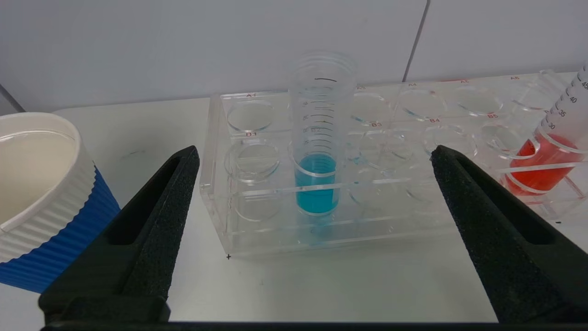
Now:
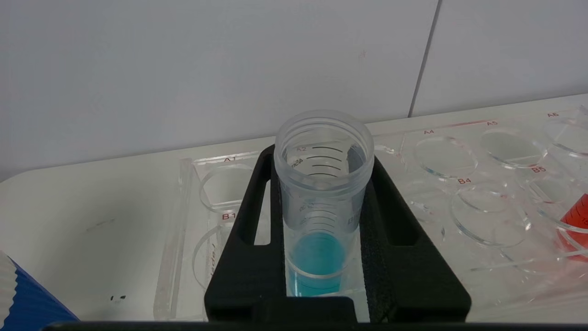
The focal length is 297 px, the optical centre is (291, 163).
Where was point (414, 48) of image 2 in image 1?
[405, 8]
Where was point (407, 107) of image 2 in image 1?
[395, 63]
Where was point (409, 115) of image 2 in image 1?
[397, 70]
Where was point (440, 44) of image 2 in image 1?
[427, 7]
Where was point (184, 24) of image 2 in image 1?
out of view
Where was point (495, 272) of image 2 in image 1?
hidden
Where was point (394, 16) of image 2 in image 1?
out of view
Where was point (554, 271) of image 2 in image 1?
hidden
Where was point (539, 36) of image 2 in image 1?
[510, 6]
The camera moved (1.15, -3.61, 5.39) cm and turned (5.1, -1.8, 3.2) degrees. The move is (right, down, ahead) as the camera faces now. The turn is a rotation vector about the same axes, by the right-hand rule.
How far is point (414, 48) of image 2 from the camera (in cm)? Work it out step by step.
Match in image 1: (405, 8)
Lens distortion: small
With the camera's turn undone = (405, 8) rotated by (-5.1, 1.8, -3.2) degrees = (403, 33)
Parallax in y = 33 - 48 = -15 px
Pixels from centre = 33 - 163 = -130 px
Depth = (focal length × move down - pixels from centre × move ahead) / parallax = (297 × (-3.61) - (-130) × 5.39) / (-15) = (-1072.17 - (-700.7)) / (-15) = -371.47 / (-15) = 24.8 cm
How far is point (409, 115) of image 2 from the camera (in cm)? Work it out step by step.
Match in image 1: (397, 70)
Lens distortion: small
With the camera's turn undone = (397, 70) rotated by (-5.1, 1.8, -3.2) degrees = (400, 92)
Parallax in y = 92 - 115 = -23 px
Pixels from centre = 92 - 163 = -71 px
Depth = (focal length × move down - pixels from centre × move ahead) / parallax = (297 × (-3.61) - (-71) × 5.39) / (-23) = (-1072.17 - (-382.69)) / (-23) = -689.48 / (-23) = 30.0 cm
